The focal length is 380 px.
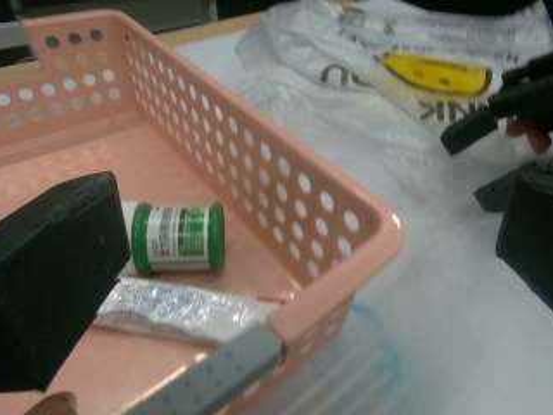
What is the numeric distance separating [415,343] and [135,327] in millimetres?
141

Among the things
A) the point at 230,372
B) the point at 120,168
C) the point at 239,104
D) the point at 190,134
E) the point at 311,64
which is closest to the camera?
the point at 230,372

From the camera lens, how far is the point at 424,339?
192 millimetres

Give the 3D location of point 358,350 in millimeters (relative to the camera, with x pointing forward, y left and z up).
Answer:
(188, -42, -72)

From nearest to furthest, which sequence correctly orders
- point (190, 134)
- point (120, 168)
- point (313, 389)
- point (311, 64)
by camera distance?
point (313, 389), point (190, 134), point (120, 168), point (311, 64)

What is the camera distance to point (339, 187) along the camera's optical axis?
154mm

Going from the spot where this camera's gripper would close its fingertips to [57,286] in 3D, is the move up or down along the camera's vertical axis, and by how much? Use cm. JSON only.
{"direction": "down", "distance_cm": 1.8}

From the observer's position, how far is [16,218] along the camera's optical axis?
6.7 cm

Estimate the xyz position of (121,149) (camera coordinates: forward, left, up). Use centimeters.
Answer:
(29.8, 12.0, 4.5)

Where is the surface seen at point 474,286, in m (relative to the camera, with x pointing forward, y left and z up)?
(0.215, -0.117, -0.046)

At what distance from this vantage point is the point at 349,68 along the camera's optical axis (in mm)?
402

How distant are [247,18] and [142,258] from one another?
511mm

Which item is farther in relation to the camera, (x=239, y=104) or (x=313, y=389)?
(x=239, y=104)

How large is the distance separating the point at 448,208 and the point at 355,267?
17.1 cm

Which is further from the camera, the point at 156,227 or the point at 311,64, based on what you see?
the point at 311,64

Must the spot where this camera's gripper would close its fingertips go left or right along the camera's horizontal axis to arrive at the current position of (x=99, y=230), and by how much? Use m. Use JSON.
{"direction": "left", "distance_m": 0.045}

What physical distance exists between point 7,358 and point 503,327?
8.60 inches

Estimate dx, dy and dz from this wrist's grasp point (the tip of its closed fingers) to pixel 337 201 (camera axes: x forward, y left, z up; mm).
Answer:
(50, -16, -2)

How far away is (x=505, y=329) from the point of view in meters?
0.196

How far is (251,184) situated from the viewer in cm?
21.4

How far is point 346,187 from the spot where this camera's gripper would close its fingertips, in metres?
0.047

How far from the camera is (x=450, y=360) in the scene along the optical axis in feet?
0.603

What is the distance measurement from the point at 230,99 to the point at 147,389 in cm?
14.6

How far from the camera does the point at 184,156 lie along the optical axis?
0.924ft

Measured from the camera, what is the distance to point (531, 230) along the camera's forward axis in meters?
0.073

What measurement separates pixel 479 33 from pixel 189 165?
0.398 m

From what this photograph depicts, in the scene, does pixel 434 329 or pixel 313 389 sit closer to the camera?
pixel 313 389
